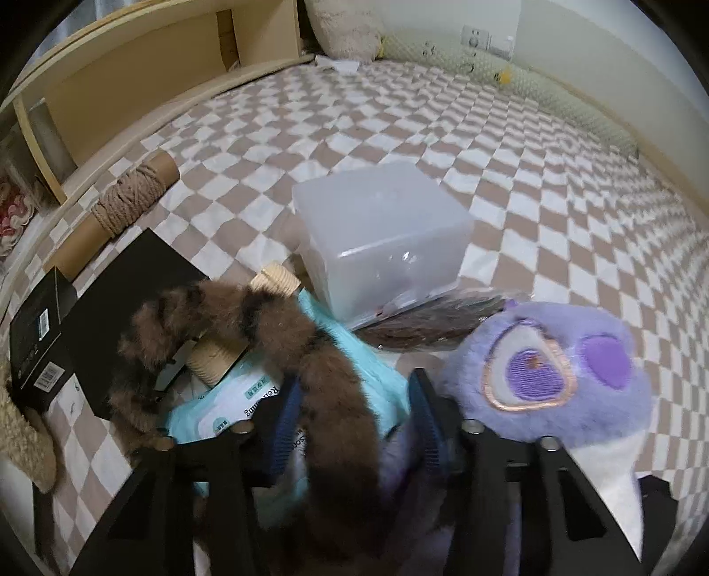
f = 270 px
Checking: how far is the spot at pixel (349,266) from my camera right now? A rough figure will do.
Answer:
Around 13 cm.
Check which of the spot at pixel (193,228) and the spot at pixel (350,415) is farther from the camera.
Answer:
The spot at pixel (193,228).
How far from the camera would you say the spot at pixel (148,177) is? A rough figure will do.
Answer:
Around 21 cm.
